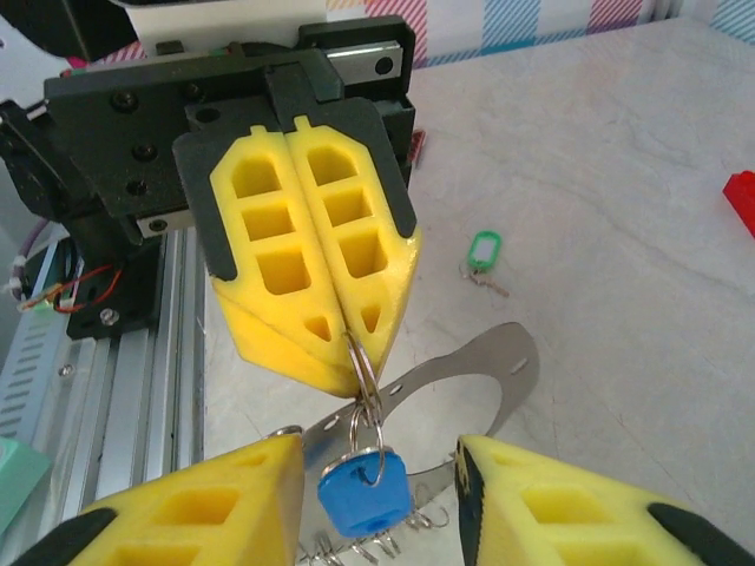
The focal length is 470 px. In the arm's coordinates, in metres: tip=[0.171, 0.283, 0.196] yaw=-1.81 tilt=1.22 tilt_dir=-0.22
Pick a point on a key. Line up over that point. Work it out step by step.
Key: pixel (363, 494)
Spot straight below the gripper: (382, 479)
Gap right in the picture ≈ -0.003 m
Gap up in the picture ≈ -0.003 m
Picture right, in the arm's axes = (cos(yaw), sin(yaw)) = (cos(-1.81), sin(-1.81)) = (-0.237, -0.972)
Picture up, in the arm's axes = (-sin(yaw), cos(yaw)) = (0.972, -0.237)
Move = gap right × picture right + gap up × picture up = -0.003 × (-0.237, -0.972) + (-0.003) × (0.972, -0.237) = (-0.002, 0.004) m
New position = tip + move = (0.171, 0.283) + (-0.002, 0.004) = (0.169, 0.287) m
Length of the move = √((-0.002)² + 0.004²) = 0.004 m
Already lined up (within 0.02 m)? 0.004 < 0.02, so yes
